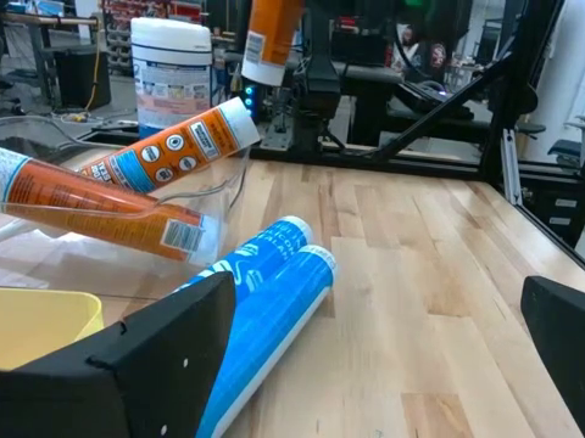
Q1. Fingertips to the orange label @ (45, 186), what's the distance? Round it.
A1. 0.31 metres.

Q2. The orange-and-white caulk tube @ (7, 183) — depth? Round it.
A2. 0.29 metres.

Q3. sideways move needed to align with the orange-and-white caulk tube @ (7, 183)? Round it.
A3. My estimate is 0.26 metres to the left.

